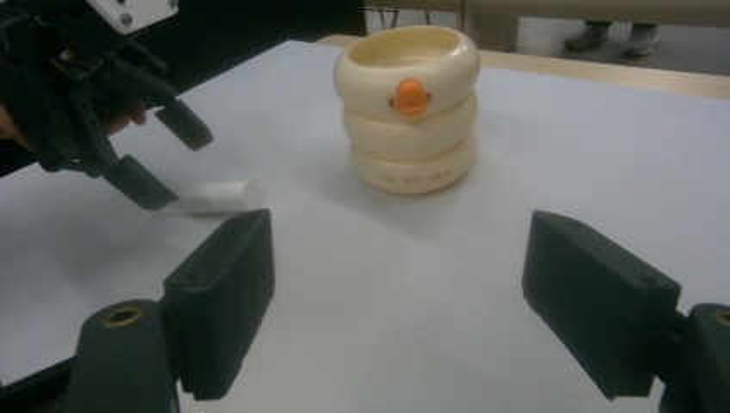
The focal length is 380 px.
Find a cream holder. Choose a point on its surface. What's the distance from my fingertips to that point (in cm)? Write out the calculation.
Where the fingertips would meet: pixel (394, 228), depth: about 11.2 cm
Cream holder: pixel (407, 73), depth: about 22.9 cm
Forward = object depth - fingertip depth = 22.9 - 11.2 = 11.7 cm
Right of the fingertips: about 1.7 cm
Down from the fingertips: about -8.8 cm
Distance = sqrt(forward^2 + right^2 + down^2) = sqrt(11.7^2 + 1.7^2 + (-8.8)^2) = 14.7 cm
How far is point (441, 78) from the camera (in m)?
0.233
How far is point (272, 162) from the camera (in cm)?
36.0
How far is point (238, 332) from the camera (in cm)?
7.4
